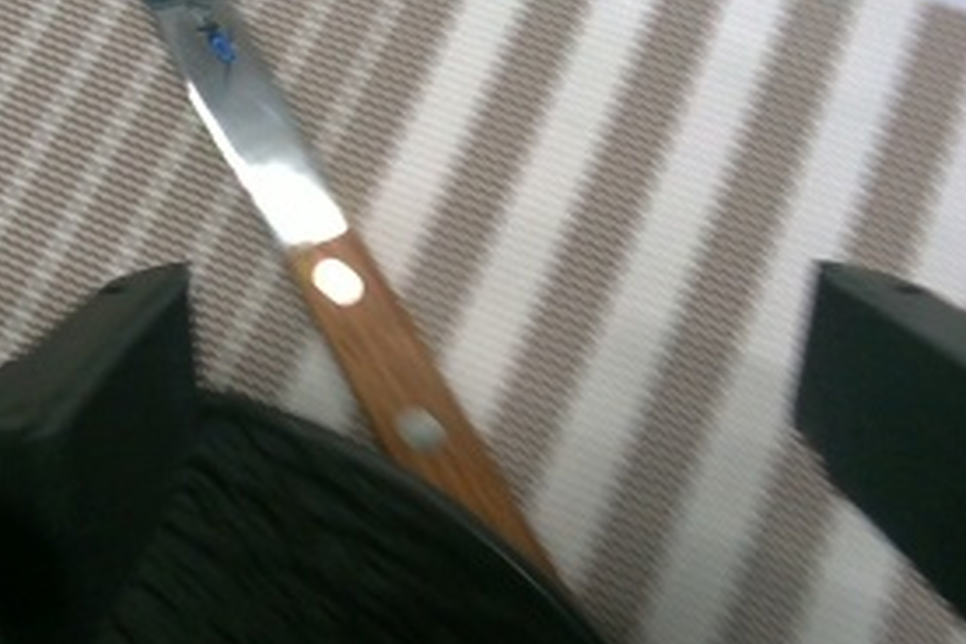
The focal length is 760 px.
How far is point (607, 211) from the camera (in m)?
0.14
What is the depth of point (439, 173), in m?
0.14
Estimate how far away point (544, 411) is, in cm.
12.9
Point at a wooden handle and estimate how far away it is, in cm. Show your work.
Position in the image: (425, 428)
Edge pixels: (380, 436), (449, 395)
Apparent span = sqrt((449 - 380)**2 + (436 - 395)**2) = 80 px
Physical span ~ 1.4 cm
Depth = focal length * physical span / apparent span = 760 * 1.4 / 80 = 13.3 cm
